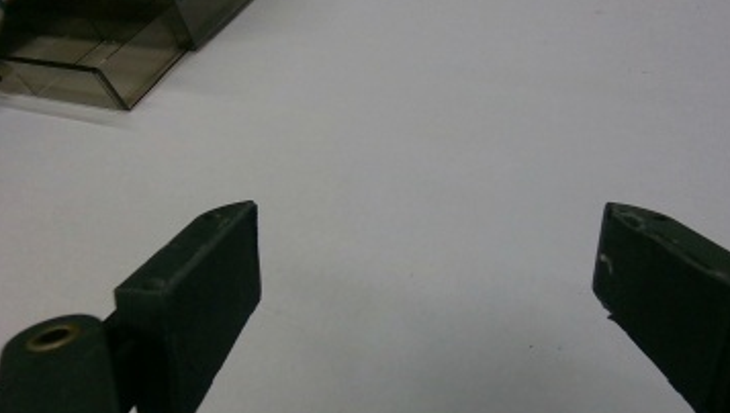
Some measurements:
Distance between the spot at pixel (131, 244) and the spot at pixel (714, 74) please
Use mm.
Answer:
308
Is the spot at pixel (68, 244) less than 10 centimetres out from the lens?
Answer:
Nope.
